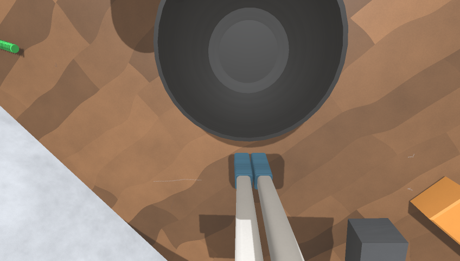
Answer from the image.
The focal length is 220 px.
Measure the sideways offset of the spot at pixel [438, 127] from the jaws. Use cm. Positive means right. +17.1
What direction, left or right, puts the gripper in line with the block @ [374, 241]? right
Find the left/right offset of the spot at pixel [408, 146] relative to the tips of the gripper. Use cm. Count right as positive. +15.1
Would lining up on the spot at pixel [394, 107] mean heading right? Yes
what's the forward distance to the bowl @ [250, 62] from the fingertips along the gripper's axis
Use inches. 2.8
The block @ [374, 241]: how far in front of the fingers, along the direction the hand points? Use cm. 2.5
